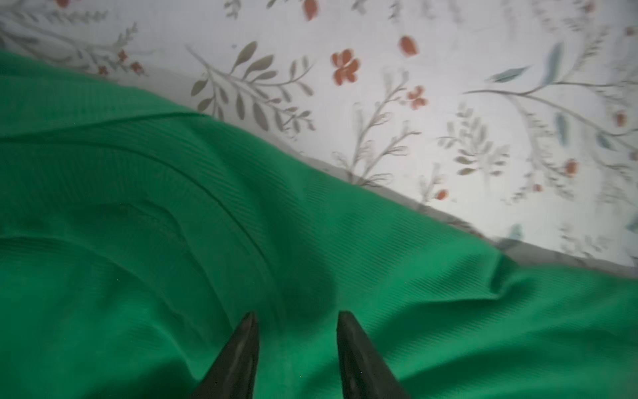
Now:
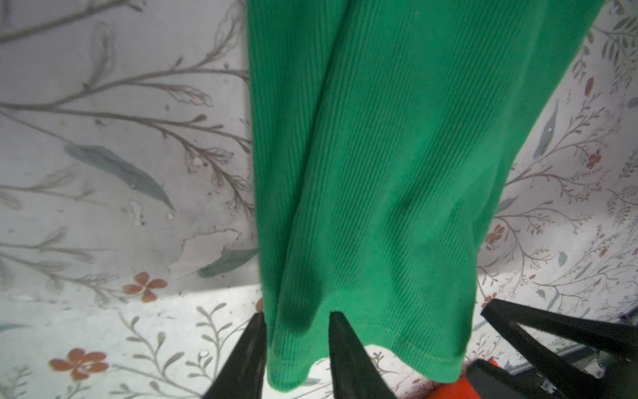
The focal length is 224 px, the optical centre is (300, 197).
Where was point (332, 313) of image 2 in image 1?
moved
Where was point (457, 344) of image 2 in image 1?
out of view
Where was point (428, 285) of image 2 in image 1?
out of view
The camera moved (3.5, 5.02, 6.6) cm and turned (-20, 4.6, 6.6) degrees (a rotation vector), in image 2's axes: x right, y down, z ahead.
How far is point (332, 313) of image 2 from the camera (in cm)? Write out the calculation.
Match in image 1: it moved, so can't triangulate
Estimated depth ≈ 8.9 cm
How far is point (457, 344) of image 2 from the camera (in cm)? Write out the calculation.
Match in image 1: out of view, so can't triangulate
Estimated depth ≈ 12.4 cm
